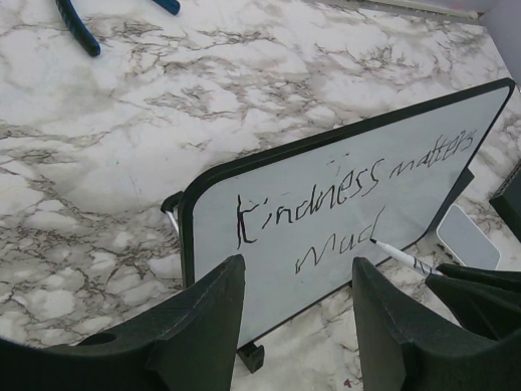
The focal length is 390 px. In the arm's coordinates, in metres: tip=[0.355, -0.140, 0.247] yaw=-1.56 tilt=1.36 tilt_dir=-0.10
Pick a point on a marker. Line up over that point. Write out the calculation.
Marker: pixel (411, 261)
Going straight down, the gripper lands at: (184, 344)
Gap right in the picture: about 0.162 m
Gap up in the picture: about 0.065 m
Picture right, in the arm's axes = (cos(yaw), sin(yaw)) = (cos(-1.56), sin(-1.56)) = (0.011, -1.000)
Picture up, in the arm's axes = (-sin(yaw), cos(yaw)) = (1.000, 0.011)
Move = gap right * picture right + gap up * picture up = 0.162 * (0.011, -1.000) + 0.065 * (1.000, 0.011) = (0.067, -0.161) m
New position = tip + move = (0.355, -0.140) + (0.067, -0.161) = (0.422, -0.301) m
Length of the move = sqrt(0.067^2 + (-0.161)^2) = 0.174 m
Lined up already (within 0.02 m)? 0.174 >= 0.02, so no
